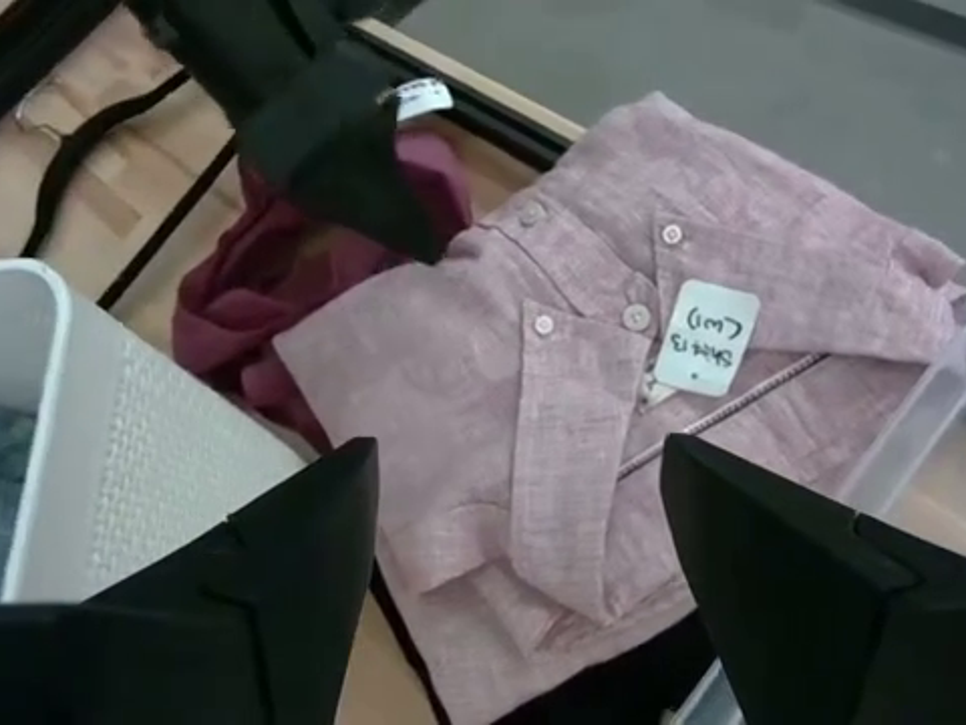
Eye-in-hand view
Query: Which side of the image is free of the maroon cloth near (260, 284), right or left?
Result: Right.
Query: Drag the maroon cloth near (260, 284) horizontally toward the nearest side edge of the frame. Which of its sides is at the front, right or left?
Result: Left.
